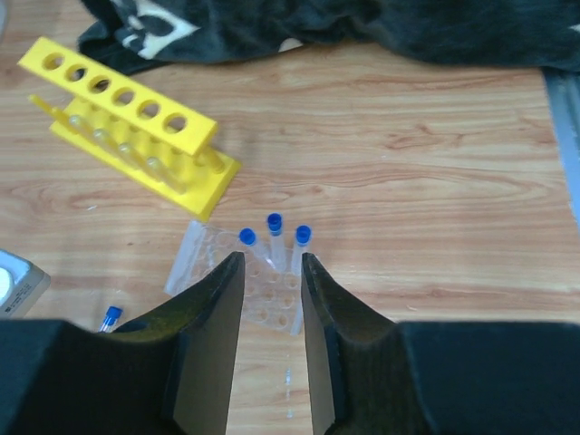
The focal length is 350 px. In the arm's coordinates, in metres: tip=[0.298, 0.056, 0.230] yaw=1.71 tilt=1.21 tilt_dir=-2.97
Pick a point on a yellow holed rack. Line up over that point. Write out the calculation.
Yellow holed rack: pixel (184, 174)
Spot straight below the gripper: (298, 307)
Offset right in the image ≈ -0.124 m
Offset up in the image ≈ 0.143 m
Image right, in the arm's axes = (cos(yaw), sin(yaw)) = (cos(1.71), sin(1.71)) = (-0.139, 0.990)
Image up, in the arm's axes = (-sin(yaw), cos(yaw)) = (-0.990, -0.139)
Move = offset right × image right + offset up × image up = -0.124 × (-0.139, 0.990) + 0.143 × (-0.990, -0.139) = (-0.124, -0.143) m
Target = tip + move = (0.298, 0.056) + (-0.124, -0.143) = (0.174, -0.087) m
Distance to move = √((-0.124)² + (-0.143)²) = 0.189 m
Lined up to begin with (within 0.02 m)? 0.189 ≥ 0.02, so no
